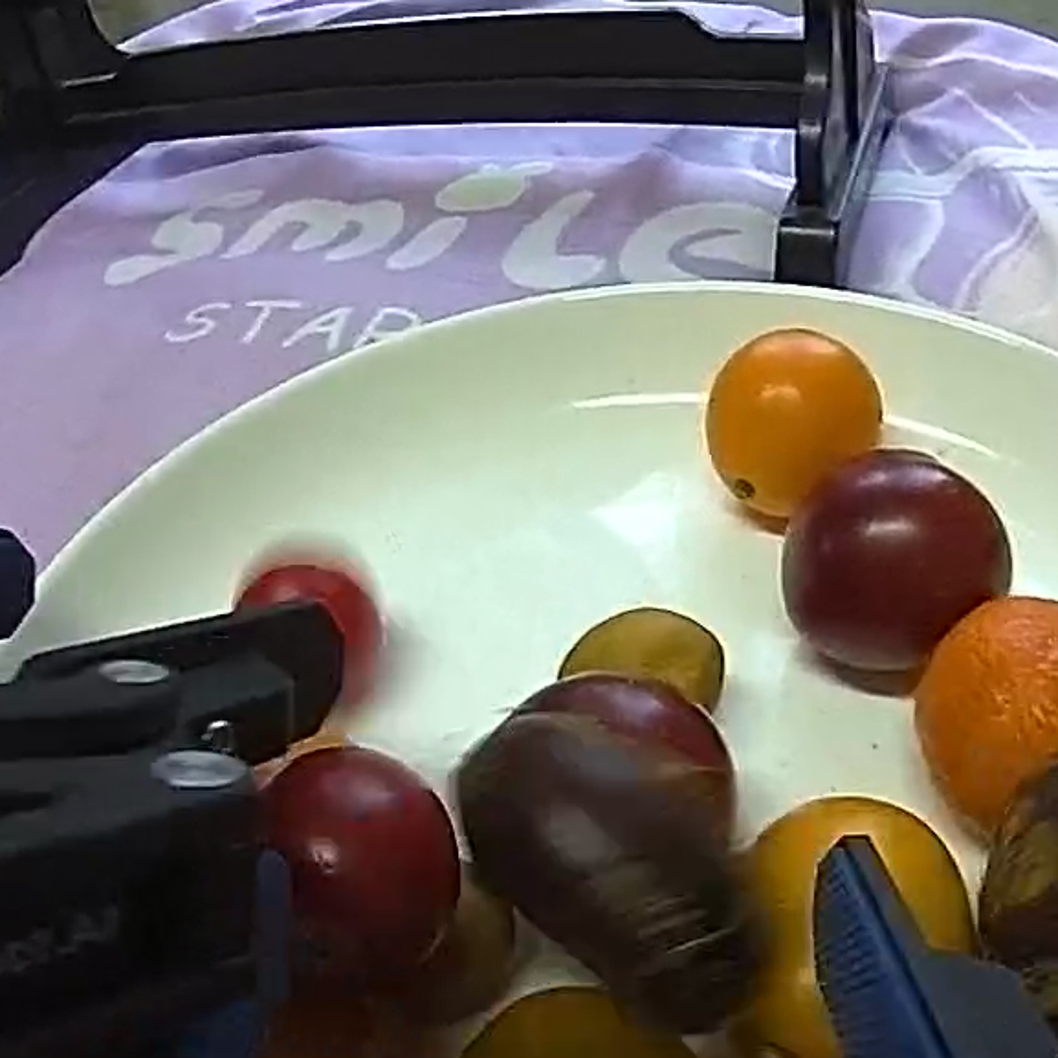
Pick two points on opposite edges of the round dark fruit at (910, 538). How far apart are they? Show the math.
Actual span ≈ 4.0 cm
Opposite edges: (800, 635), (973, 485)
Span in the image = √((973 - 800)² + (635 - 485)²) = 229 px
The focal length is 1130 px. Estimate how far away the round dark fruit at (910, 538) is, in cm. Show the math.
Distance = focal length × actual span / span in the image = 1130 × 4.0 / 229 = 19.7 cm
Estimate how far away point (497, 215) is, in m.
0.363
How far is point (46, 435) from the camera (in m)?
0.310
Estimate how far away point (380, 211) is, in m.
0.379
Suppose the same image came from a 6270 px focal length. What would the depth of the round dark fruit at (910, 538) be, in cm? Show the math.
Distance = focal length × actual span / span in the image = 6270 × 4.0 / 229 = 109.5 cm
